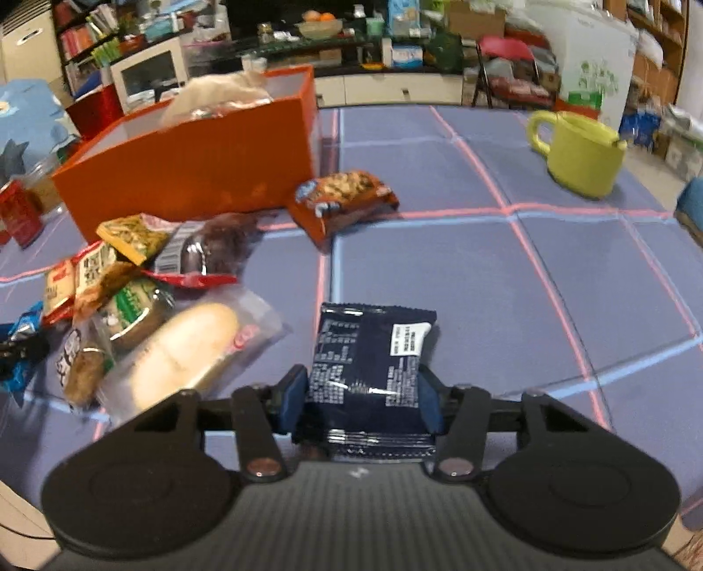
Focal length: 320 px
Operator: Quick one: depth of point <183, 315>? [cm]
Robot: ~18.8 centimeters.
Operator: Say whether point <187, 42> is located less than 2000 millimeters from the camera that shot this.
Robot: Yes.
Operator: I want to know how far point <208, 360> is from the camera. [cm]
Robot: ~16.6 centimeters.
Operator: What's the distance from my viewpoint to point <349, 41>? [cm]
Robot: ~118.7 centimeters.
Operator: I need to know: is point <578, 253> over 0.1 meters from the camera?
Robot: Yes.
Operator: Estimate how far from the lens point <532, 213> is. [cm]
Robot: ~26.5 centimeters.
